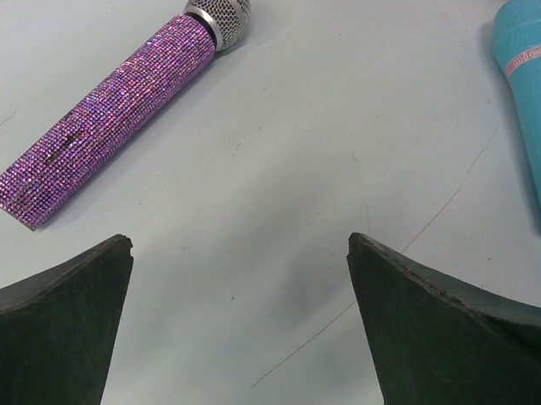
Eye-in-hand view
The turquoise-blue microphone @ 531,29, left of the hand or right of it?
right

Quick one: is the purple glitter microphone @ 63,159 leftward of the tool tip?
yep

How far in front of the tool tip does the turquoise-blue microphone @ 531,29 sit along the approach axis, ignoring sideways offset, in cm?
approximately 19.1 cm

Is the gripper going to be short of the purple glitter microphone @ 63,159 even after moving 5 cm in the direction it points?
yep

